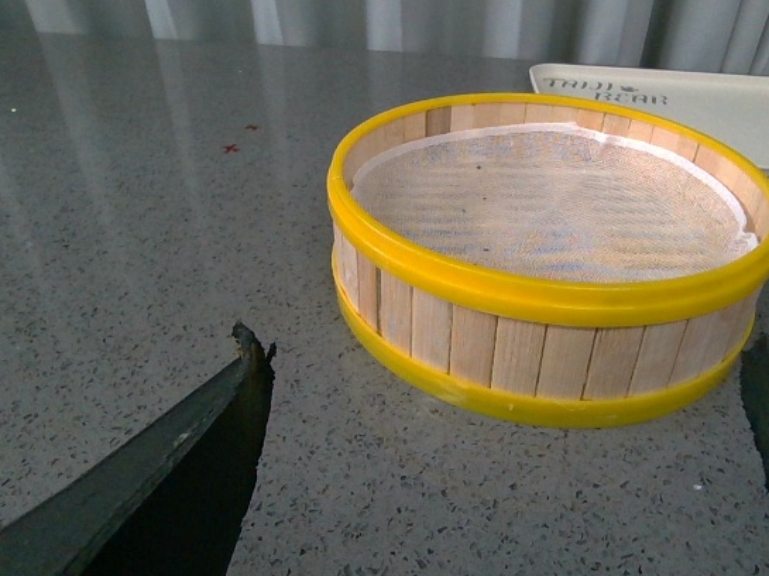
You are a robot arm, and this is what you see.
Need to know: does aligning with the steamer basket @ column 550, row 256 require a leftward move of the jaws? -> nope
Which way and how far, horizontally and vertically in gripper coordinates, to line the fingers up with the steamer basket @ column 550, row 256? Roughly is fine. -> Go 4 centimeters to the right and 7 centimeters down.
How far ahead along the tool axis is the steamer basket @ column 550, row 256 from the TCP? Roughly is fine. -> That'd be 16 centimeters.
